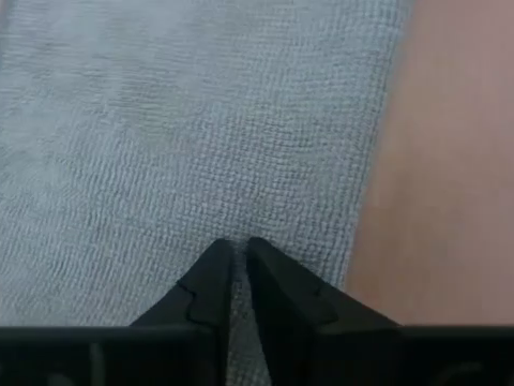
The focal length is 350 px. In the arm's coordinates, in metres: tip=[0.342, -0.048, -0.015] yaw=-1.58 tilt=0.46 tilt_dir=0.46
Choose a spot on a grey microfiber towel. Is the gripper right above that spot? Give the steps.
Grey microfiber towel: pixel (176, 117)
Where the gripper would land: (242, 256)
Gap right in the picture ~ -0.019 m
Gap up in the picture ~ 0.044 m
Picture right, in the arm's axes = (cos(yaw), sin(yaw)) = (cos(-1.58), sin(-1.58)) = (-0.009, -1.000)
Picture up, in the arm's axes = (-sin(yaw), cos(yaw)) = (1.000, -0.009)
Move = gap right * picture right + gap up * picture up = -0.019 * (-0.009, -1.000) + 0.044 * (1.000, -0.009) = (0.044, 0.019) m
Goal = tip + move = (0.342, -0.048) + (0.044, 0.019) = (0.386, -0.029) m
Length of the move = sqrt(0.044**2 + 0.019**2) = 0.048 m
Lined up (within 0.02 m)? 0.048 >= 0.02, so no
